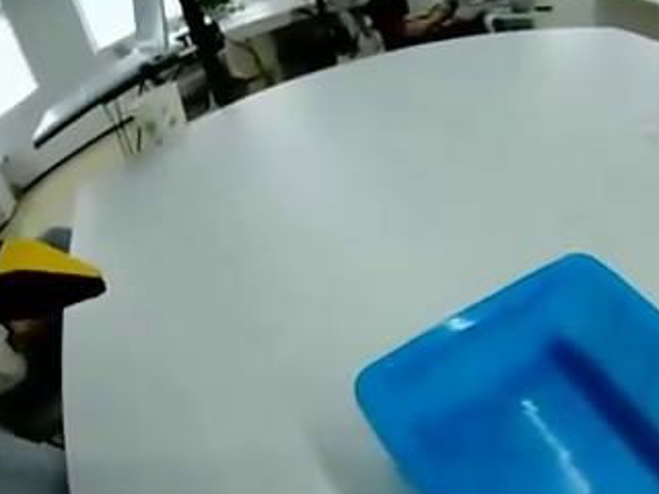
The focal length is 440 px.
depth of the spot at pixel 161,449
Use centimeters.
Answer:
It's 20.1 centimeters away.
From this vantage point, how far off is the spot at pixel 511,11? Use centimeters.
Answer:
I'd say 165.8 centimeters.
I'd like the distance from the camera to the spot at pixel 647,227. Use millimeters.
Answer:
Maybe 250 millimeters.
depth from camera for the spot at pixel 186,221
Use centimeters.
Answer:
It's 37.8 centimeters away.
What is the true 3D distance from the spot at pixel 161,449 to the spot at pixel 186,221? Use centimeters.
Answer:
About 22.2 centimeters apart.
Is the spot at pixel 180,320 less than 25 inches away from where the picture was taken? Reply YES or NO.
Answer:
YES
